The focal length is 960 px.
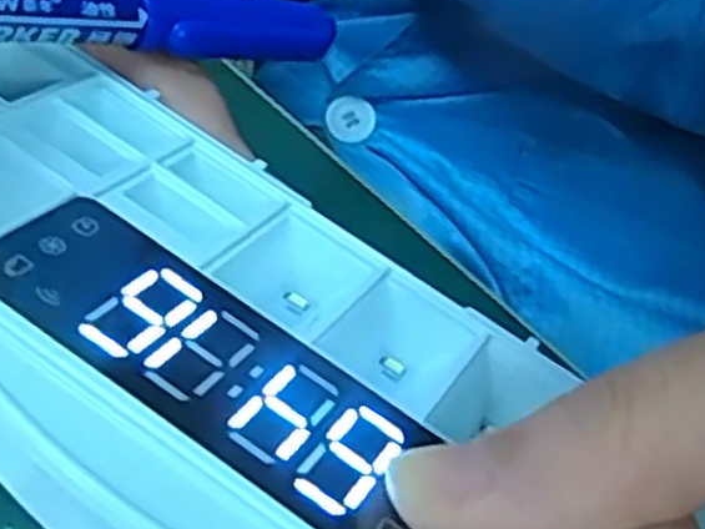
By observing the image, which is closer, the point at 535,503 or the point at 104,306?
the point at 535,503

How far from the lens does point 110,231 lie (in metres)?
0.134

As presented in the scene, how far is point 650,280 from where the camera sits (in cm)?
36.4

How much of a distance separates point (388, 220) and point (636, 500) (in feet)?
0.421

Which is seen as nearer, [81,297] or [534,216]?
[81,297]

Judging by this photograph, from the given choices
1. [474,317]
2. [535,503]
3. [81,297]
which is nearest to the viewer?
[535,503]

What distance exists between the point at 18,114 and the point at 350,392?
0.069 meters

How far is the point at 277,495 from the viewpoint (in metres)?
0.111

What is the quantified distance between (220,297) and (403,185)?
24.6 centimetres

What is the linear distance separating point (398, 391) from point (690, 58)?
0.173 metres

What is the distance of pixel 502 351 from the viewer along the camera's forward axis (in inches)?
5.71

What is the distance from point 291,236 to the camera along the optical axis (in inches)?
6.05

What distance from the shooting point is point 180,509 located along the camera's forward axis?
11.0cm

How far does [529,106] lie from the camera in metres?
0.352

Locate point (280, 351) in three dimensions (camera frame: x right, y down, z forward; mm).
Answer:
(-9, 11, 126)

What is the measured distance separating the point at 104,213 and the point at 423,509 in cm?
6.2

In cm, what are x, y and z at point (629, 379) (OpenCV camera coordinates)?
(3.2, 1.3, 10.7)

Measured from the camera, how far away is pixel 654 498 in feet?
0.338

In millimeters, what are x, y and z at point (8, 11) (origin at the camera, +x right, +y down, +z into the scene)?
(-50, -37, 145)

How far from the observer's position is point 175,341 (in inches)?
4.83

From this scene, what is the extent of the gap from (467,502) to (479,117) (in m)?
0.272

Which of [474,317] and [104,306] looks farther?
[474,317]

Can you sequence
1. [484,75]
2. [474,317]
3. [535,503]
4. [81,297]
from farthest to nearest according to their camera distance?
1. [484,75]
2. [474,317]
3. [81,297]
4. [535,503]
